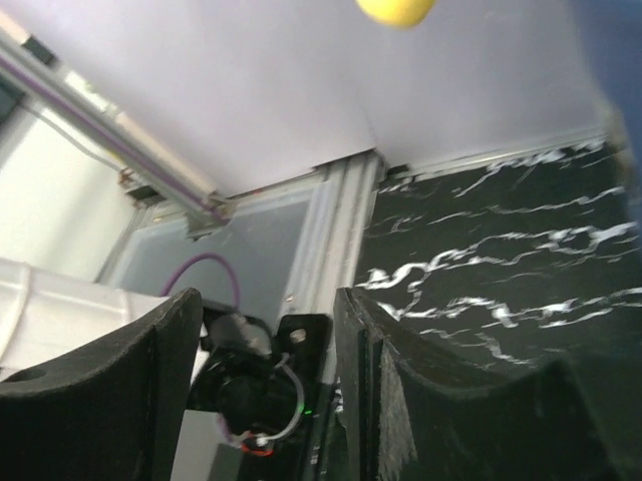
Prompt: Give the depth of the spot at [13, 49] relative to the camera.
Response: approx. 48.0 cm

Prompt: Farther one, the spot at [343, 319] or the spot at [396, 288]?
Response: the spot at [396, 288]

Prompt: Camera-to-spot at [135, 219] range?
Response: approx. 88.0 cm

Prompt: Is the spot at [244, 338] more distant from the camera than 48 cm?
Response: no

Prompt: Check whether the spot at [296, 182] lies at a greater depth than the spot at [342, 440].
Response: yes

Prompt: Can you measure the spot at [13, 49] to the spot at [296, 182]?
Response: approx. 38.0 cm

